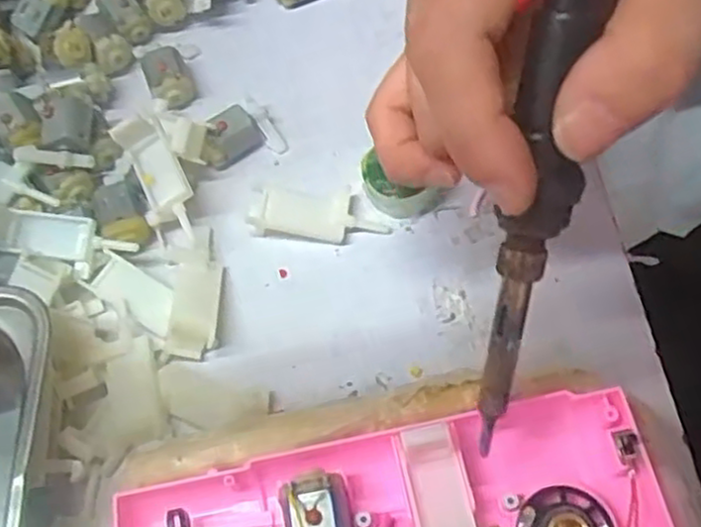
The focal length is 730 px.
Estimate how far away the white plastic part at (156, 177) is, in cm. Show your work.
Opposite edges: (137, 114), (192, 241)
Actual size ≈ 5.9 cm
Size in pixels = √((192 - 137)² + (241 - 114)²) = 138 px
Distance = focal length × actual size / size in pixels = 730 × 5.9 / 138 = 31.2 cm
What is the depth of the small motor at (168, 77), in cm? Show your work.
Opposite edges: (157, 48), (181, 108)
Actual size ≈ 3.1 cm
Size in pixels = √((181 - 157)² + (108 - 48)²) = 65 px
Distance = focal length × actual size / size in pixels = 730 × 3.1 / 65 = 34.8 cm
